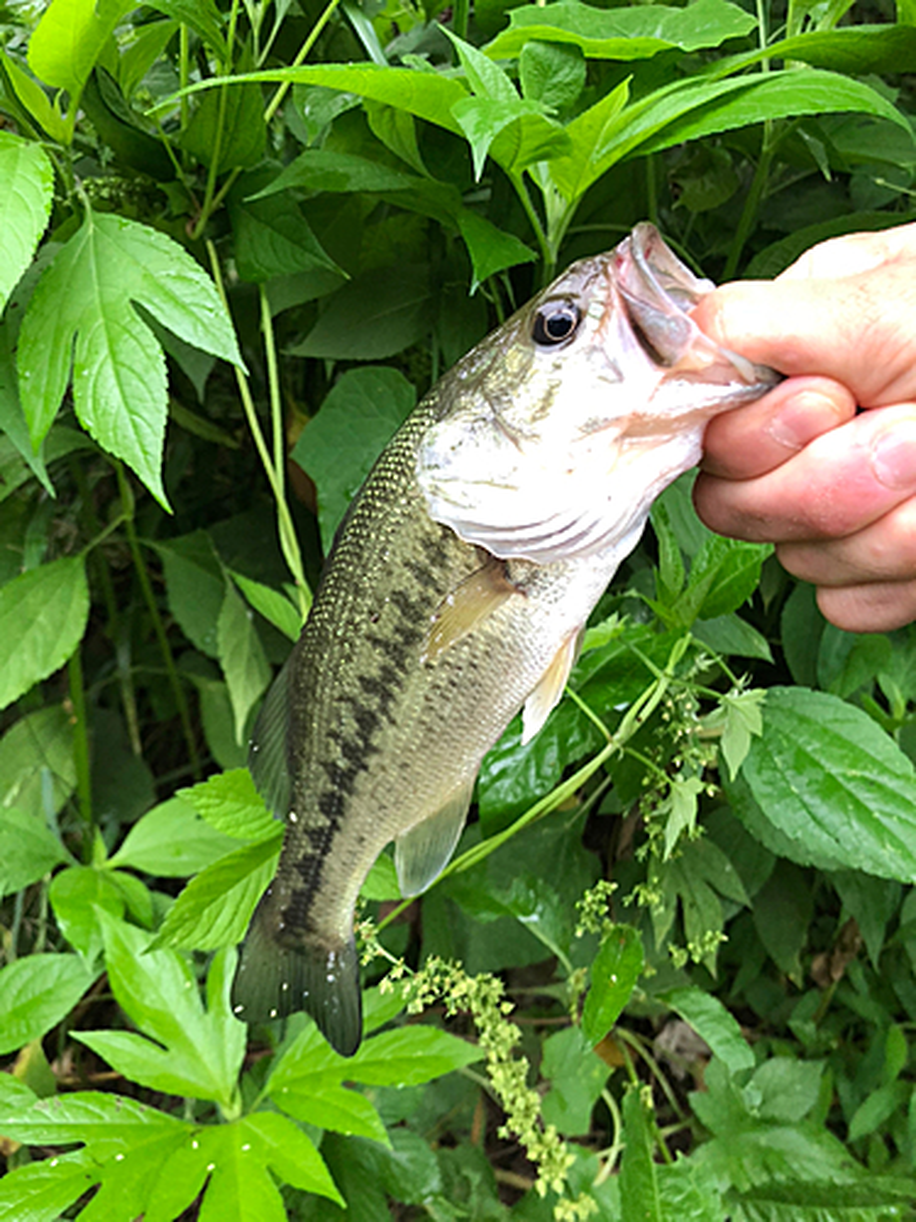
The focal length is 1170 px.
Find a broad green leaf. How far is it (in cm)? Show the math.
Pixel: (116, 336)
Endpoints: (98, 441), (135, 223)
Size in pixels = sqrt((135 - 98)^2 + (441 - 223)^2) = 221 px
Physical size ≈ 6.0 cm
Distance from the camera = focal length * physical size / size in pixels = 1170 * 6.0 / 221 = 31.8 cm
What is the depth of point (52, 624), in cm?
42.6
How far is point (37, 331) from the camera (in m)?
0.320
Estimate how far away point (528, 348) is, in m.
0.285
